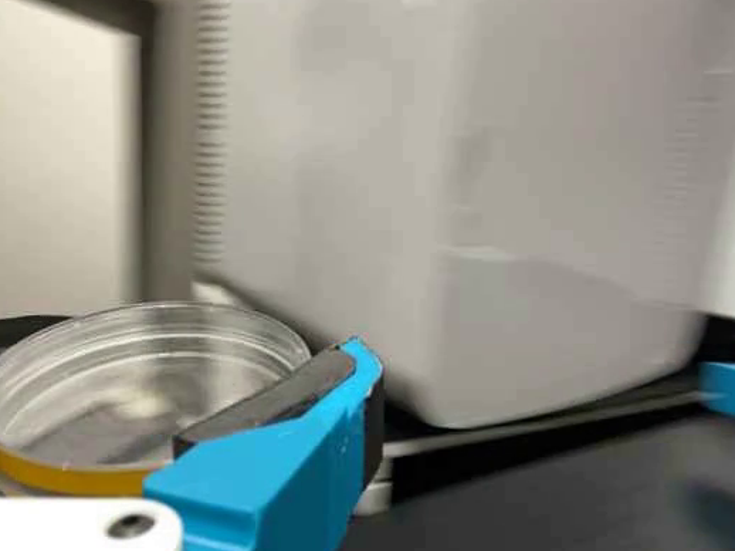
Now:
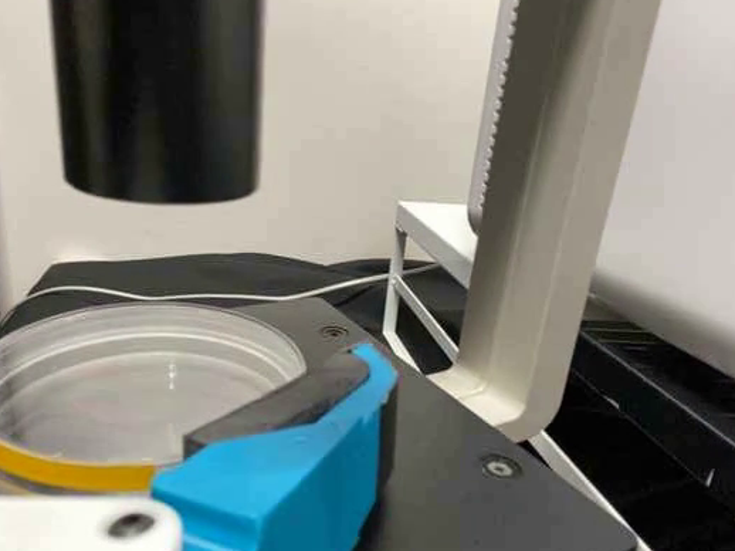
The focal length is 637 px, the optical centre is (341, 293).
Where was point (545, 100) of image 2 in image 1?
[155, 202]
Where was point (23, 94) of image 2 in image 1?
out of view
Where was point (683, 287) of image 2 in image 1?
[321, 318]
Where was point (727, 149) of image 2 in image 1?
[329, 221]
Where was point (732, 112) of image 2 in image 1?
[328, 196]
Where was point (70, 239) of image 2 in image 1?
out of view
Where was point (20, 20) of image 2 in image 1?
out of view
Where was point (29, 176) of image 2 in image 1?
out of view
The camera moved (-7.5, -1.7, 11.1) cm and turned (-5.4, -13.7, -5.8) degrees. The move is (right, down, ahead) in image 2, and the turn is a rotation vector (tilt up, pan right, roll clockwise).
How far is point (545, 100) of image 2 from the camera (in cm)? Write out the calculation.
Match in image 1: (155, 202)
Lens distortion: small
Corrected for the turn = (155, 202) rotated by (5.4, 13.7, 5.8) degrees = (323, 134)
Parallax in x = 323 - 545 = -222 px
Pixels from centre = 323 - 341 = -18 px
Depth = (focal length * move right - pixels from centre * move ahead) / parallax = (637 * (-7.5) - (-18) * 11.1) / (-222) = (-4777.5 - (-199.8)) / (-222) = -4577.7 / (-222) = 20.6 cm
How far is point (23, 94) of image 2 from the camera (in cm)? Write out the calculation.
Match in image 1: out of view, so can't triangulate
Estimated depth ≈ 84.9 cm
